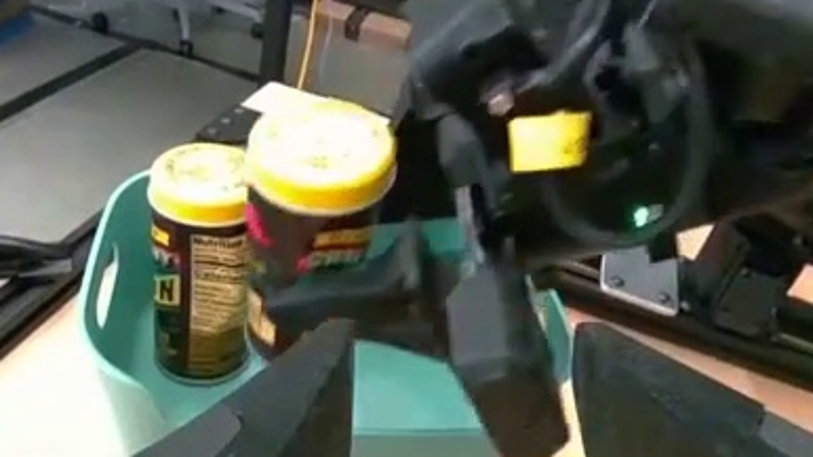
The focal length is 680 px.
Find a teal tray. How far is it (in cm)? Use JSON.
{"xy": [418, 439], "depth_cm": 28.4}
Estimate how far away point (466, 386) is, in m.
0.17
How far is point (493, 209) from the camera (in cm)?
22.1
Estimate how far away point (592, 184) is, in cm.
20.4
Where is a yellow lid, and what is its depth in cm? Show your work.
Position in the image: (321, 144)
Edge pixels: (247, 156), (394, 156)
Apparent size = 394 - 247 = 147 px
Real size ≈ 5.0 cm
Distance = focal length * real size / apparent size = 680 * 5.0 / 147 = 23.1 cm
